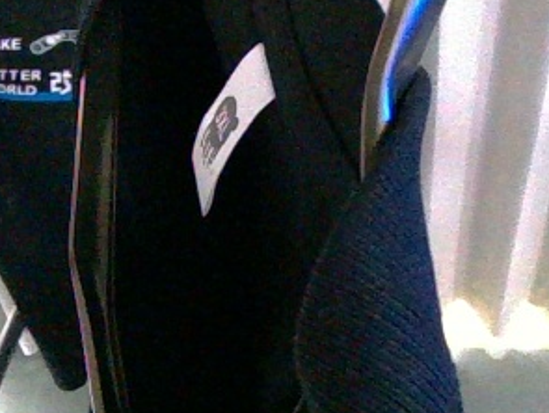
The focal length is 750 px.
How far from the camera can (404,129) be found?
7.7 cm

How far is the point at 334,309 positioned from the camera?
6.8cm

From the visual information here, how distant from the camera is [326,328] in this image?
68mm

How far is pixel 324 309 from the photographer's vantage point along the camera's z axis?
0.224ft

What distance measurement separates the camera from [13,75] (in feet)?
2.634

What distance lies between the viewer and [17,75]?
2.634ft

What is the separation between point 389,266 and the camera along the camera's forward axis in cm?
6.9

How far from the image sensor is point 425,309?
6.9 centimetres

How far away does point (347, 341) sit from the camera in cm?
6.7
